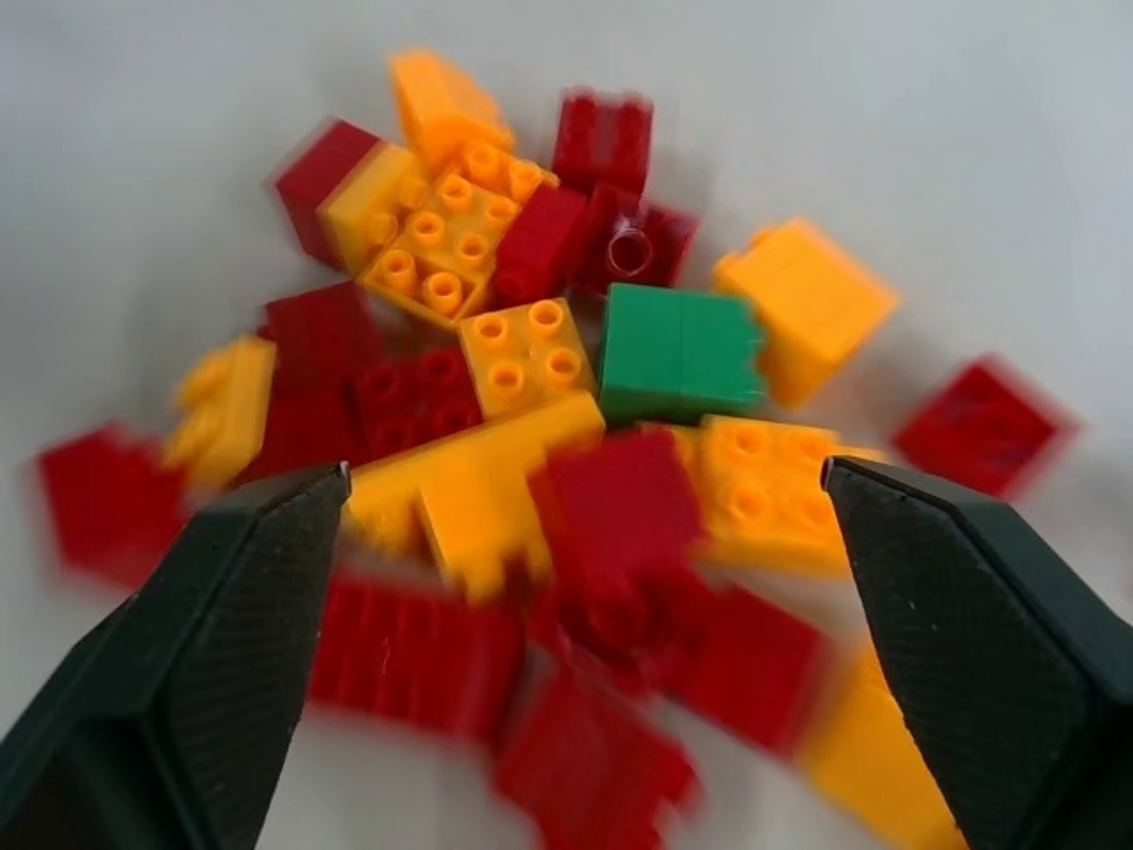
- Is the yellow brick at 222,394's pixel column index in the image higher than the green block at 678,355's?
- no
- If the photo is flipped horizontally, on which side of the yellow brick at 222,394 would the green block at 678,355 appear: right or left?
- left
